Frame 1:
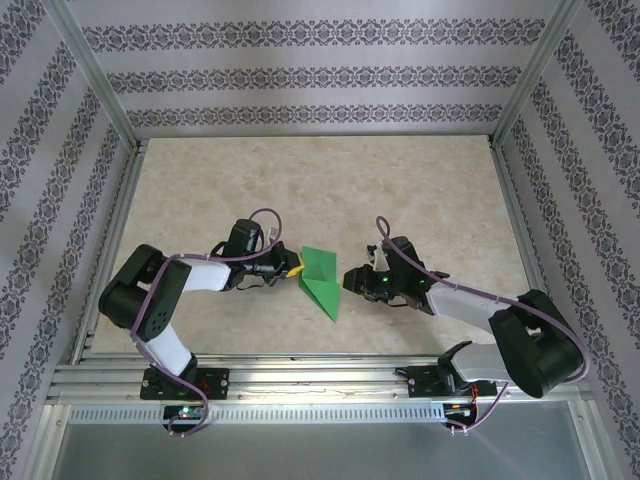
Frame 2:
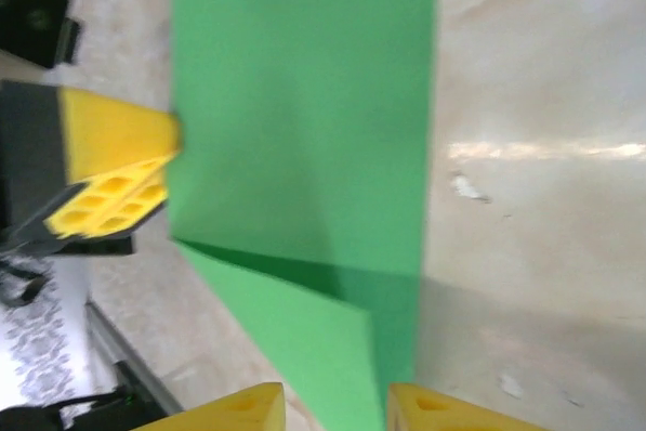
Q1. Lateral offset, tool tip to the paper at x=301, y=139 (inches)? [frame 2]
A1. 0.5 inches to the left

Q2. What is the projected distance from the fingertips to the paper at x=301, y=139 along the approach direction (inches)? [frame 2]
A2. about 3.5 inches

